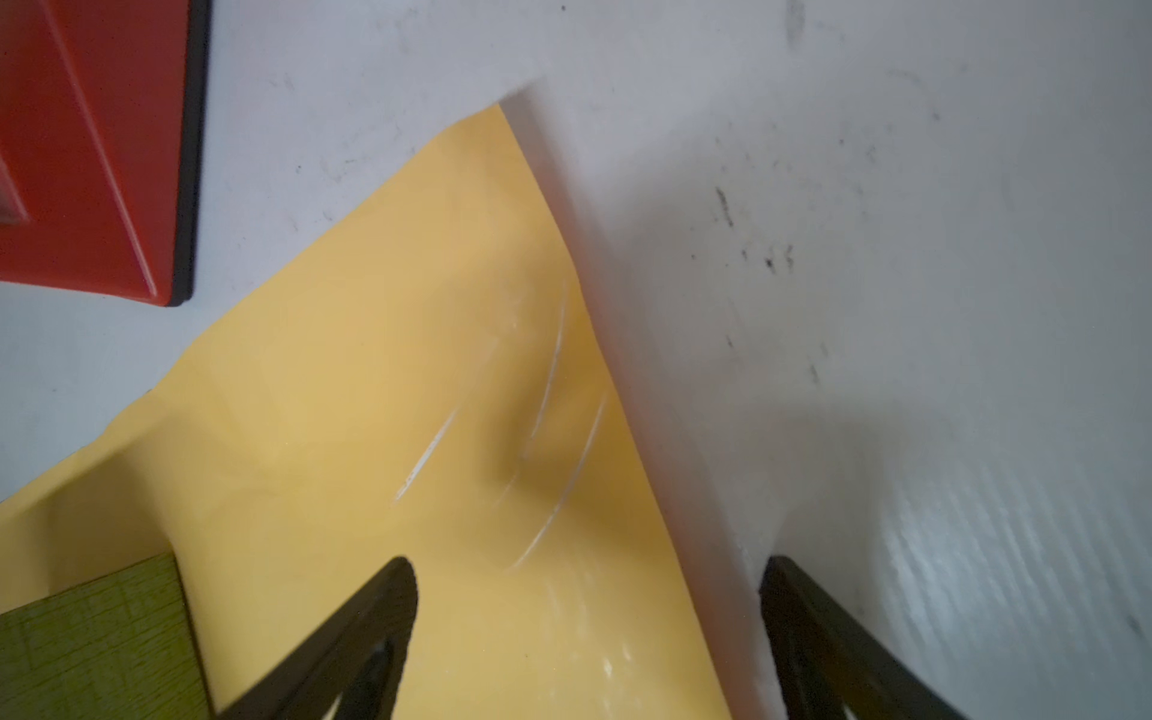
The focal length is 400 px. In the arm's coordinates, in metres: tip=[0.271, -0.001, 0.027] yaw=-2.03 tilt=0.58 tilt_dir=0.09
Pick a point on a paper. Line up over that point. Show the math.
Paper: pixel (390, 413)
Where the gripper would land: (604, 546)
Offset right in the picture ≈ -0.072 m
Offset up in the picture ≈ 0.031 m
Picture right, in the arm's axes = (cos(yaw), sin(yaw)) = (cos(-2.03), sin(-2.03)) = (-0.443, -0.896)
Picture up, in the arm's axes = (-sin(yaw), cos(yaw)) = (0.896, -0.443)
Move = offset right × picture right + offset up × picture up = -0.072 × (-0.443, -0.896) + 0.031 × (0.896, -0.443) = (0.060, 0.051) m
Goal = tip + move = (0.271, -0.001) + (0.060, 0.051) = (0.331, 0.050) m
Distance to move = √(0.060² + 0.051²) = 0.079 m
Lined up already (within 0.02 m)? 0.079 ≥ 0.02, so no
